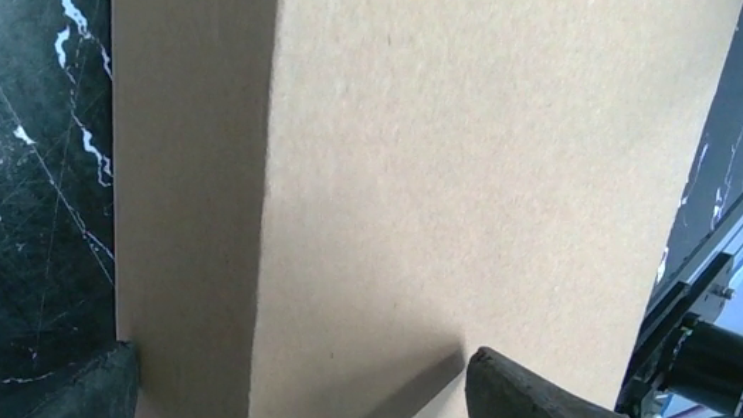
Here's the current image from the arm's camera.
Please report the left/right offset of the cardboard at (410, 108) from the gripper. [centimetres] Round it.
2 cm to the right

